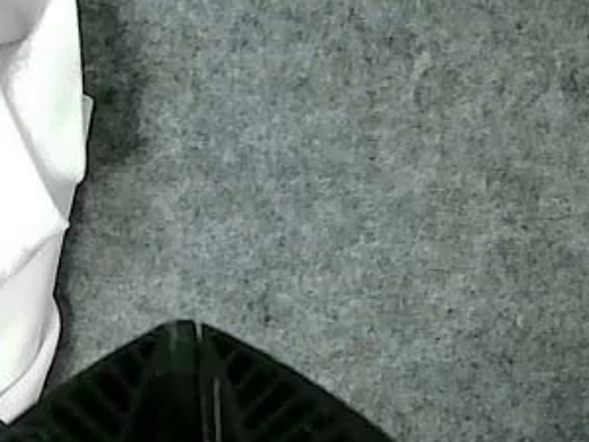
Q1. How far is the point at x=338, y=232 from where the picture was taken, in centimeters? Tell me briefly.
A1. Roughly 23.4 cm from the viewpoint.

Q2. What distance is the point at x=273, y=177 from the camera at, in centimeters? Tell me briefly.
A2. Approximately 23.0 cm.

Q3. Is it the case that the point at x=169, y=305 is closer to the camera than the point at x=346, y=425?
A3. No.

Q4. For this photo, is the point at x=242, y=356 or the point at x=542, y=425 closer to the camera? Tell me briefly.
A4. That would be the point at x=242, y=356.

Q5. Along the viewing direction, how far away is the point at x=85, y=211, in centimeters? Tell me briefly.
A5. That's 22.8 cm.

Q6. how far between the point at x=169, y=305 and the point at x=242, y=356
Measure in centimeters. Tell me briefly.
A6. It comes to 11.7 cm.

